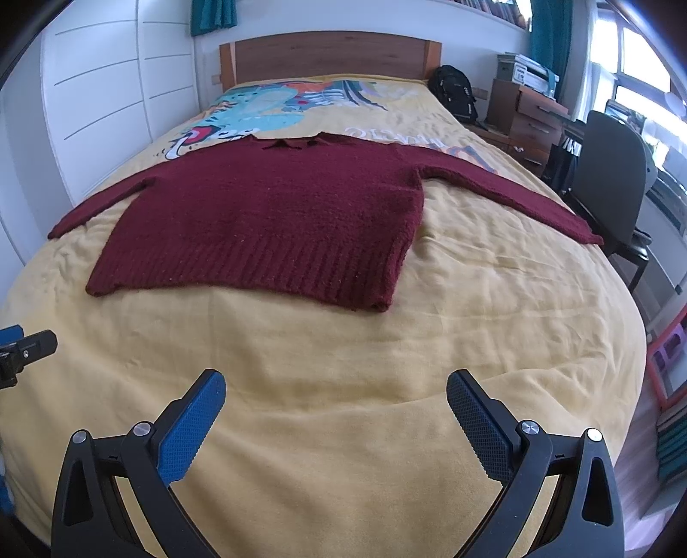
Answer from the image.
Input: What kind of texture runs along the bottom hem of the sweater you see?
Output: Vertical ribbed knit
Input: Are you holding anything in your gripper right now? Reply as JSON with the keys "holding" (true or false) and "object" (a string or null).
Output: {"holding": false, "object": null}
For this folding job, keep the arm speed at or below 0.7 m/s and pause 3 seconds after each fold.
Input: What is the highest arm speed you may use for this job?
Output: The highest arm speed I may use is 0.7 m/s.
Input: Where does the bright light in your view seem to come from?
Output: Bright daylight comes in through the window on the right.
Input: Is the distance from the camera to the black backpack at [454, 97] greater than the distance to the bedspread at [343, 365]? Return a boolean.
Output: true
